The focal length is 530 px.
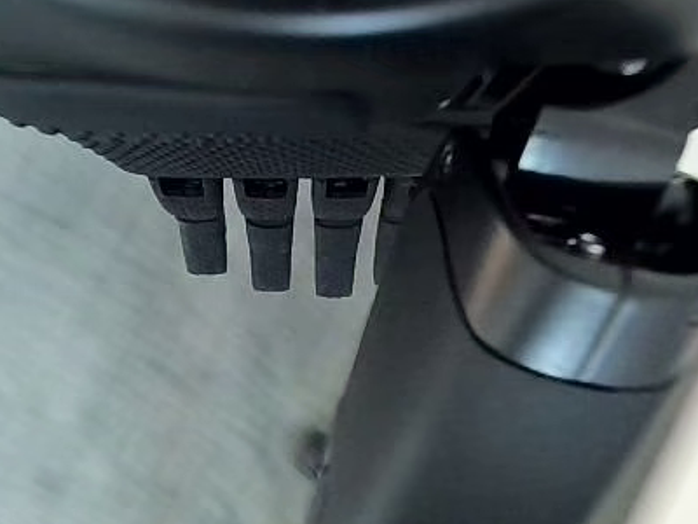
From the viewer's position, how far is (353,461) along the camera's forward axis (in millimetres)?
78

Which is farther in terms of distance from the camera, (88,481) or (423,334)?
(88,481)

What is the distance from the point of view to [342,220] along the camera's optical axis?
0.525ft

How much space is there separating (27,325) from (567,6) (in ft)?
2.425

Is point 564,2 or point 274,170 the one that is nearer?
point 564,2

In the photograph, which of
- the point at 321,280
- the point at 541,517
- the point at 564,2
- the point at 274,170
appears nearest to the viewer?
the point at 564,2

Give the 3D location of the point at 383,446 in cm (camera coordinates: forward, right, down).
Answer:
(7.3, 0.4, 2.5)

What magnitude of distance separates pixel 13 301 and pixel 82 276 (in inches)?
3.70

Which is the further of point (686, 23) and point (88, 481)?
point (88, 481)

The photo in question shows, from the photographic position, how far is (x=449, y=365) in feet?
0.208

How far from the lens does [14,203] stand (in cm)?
63.5

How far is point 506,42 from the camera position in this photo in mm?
54

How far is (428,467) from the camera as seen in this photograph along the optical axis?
69mm

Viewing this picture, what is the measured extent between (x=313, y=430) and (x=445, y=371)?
653mm

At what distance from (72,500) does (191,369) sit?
0.234m

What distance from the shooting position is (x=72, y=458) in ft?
2.151

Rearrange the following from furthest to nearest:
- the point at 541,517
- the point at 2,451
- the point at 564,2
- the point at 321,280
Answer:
the point at 2,451, the point at 321,280, the point at 541,517, the point at 564,2

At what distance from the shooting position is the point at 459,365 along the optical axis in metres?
0.063

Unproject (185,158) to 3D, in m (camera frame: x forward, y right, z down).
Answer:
(0.093, -0.029, -0.018)

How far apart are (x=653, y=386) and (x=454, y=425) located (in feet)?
0.072

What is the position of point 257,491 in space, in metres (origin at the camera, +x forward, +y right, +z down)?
(0.677, -0.121, 0.300)

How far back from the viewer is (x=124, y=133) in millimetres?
70
